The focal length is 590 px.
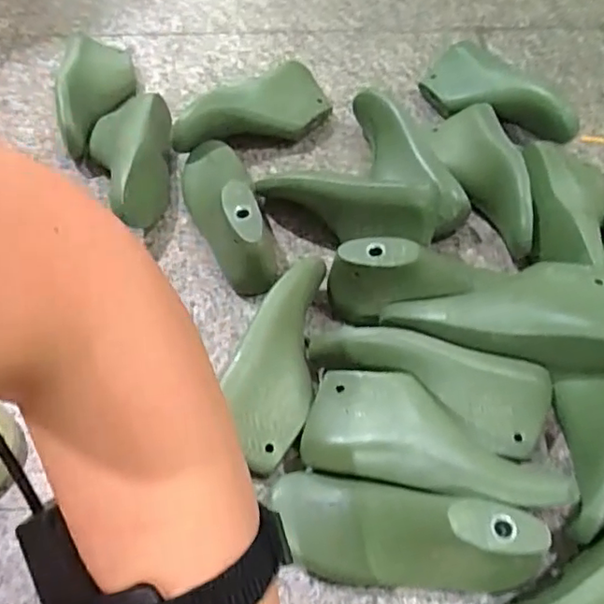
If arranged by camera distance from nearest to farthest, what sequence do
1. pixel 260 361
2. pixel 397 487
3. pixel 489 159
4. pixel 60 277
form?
1. pixel 60 277
2. pixel 397 487
3. pixel 260 361
4. pixel 489 159

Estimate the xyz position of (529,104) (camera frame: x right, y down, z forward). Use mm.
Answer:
(244, -212, 636)

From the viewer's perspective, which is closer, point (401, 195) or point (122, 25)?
point (401, 195)

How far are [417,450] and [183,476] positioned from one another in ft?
0.86

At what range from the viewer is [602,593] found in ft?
1.20

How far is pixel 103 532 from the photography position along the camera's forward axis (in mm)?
194

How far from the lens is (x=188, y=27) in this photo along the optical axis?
0.78m

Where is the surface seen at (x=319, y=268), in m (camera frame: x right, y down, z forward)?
(0.015, -0.029, 0.516)

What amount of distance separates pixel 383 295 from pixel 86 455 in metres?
0.36

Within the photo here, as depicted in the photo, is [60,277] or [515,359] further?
[515,359]

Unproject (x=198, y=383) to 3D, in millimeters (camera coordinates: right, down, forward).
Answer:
(-34, 27, 195)

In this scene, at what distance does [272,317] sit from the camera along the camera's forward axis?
0.47 m

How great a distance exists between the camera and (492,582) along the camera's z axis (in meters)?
0.40

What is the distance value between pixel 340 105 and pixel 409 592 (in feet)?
1.70

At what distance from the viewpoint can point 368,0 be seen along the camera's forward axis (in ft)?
2.74

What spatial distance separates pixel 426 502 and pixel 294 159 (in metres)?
0.41

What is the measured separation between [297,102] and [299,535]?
17.50 inches

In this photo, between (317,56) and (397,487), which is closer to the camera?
(397,487)

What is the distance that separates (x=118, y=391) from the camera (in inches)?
6.98

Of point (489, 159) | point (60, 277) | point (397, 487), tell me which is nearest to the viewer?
point (60, 277)

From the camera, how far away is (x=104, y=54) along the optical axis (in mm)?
705

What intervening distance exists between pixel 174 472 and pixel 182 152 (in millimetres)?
487

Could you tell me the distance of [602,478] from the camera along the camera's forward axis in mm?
402
